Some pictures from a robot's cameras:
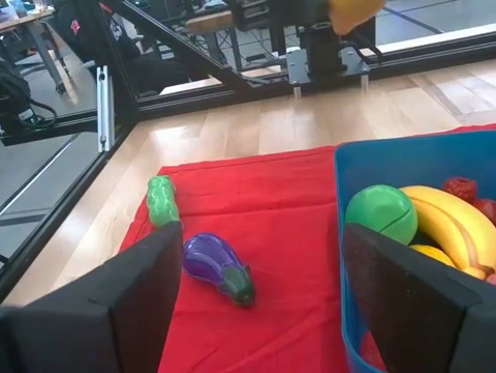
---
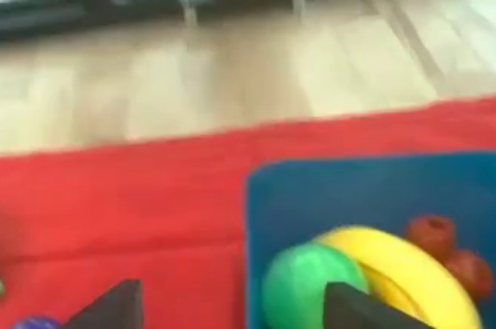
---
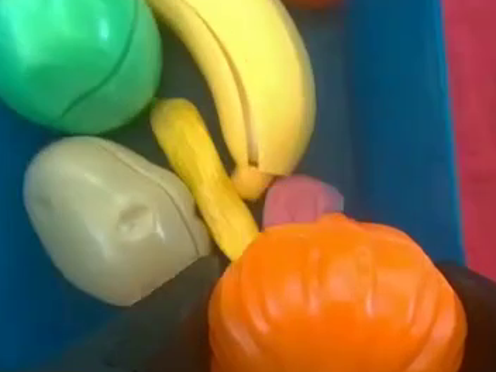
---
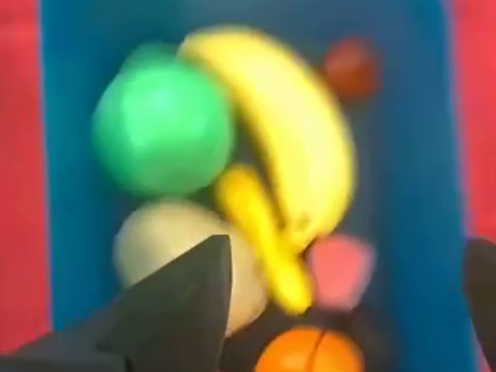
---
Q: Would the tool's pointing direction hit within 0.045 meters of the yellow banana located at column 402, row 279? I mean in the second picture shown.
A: Nope.
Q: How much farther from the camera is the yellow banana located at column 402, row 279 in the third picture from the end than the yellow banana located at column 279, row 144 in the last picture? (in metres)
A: 0.037 meters.
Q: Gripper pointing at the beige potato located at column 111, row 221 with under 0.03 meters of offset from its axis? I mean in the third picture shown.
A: Nope.
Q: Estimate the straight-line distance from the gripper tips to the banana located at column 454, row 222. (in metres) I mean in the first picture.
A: 0.179 meters.
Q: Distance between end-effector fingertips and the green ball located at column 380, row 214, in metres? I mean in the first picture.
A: 0.149 meters.
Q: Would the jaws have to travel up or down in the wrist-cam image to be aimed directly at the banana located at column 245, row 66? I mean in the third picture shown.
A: Up.
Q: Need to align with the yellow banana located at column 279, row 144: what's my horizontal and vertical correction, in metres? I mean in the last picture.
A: Left: 0.019 meters, up: 0.008 meters.
